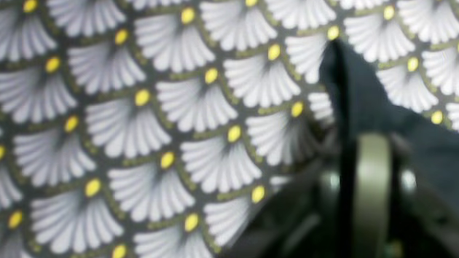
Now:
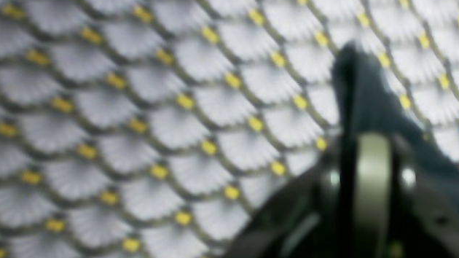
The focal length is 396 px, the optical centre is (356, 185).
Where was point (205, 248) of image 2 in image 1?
out of view
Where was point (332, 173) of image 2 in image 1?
on the gripper
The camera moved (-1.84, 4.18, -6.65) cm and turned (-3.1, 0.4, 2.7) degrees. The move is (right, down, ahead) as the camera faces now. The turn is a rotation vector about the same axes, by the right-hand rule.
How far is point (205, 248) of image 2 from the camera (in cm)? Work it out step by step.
Same point in image 1: out of view, so can't triangulate
Estimated depth ≈ 21.0 cm
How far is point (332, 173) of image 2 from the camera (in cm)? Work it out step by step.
Same point in image 1: it moves with the camera, so can't triangulate
Estimated depth ≈ 10.3 cm
